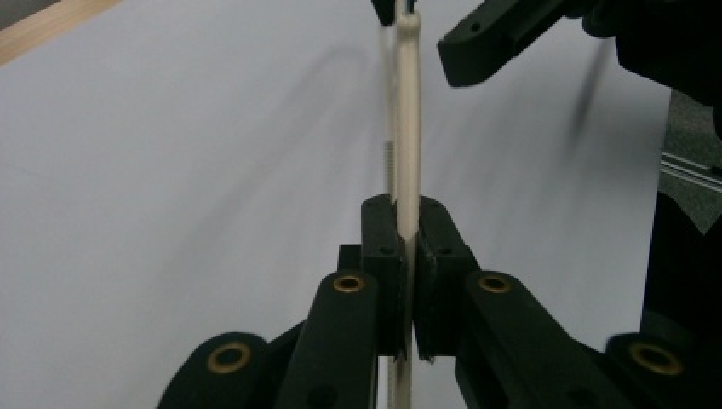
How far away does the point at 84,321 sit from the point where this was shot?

Approximately 0.193 m

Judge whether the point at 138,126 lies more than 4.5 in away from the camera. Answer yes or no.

Yes

